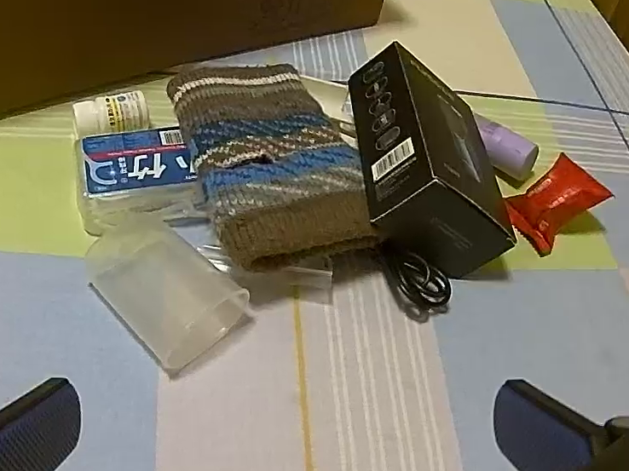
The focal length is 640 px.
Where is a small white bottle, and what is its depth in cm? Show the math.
Location: (111, 112)
Opposite edges: (74, 119), (148, 108)
Span in the image = √((148 - 74)² + (119 - 108)²) = 75 px
True span ≈ 4.7 cm
Distance = focal length × true span / span in the image = 640 × 4.7 / 75 = 40.1 cm
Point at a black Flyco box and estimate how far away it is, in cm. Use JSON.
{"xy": [429, 163], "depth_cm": 30.7}
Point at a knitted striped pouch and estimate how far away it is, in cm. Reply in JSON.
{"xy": [271, 167], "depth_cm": 33.1}
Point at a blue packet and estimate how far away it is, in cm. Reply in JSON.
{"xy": [135, 180], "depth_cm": 33.6}
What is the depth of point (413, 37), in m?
0.523
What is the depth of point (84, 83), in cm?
41.4
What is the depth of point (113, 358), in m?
0.299
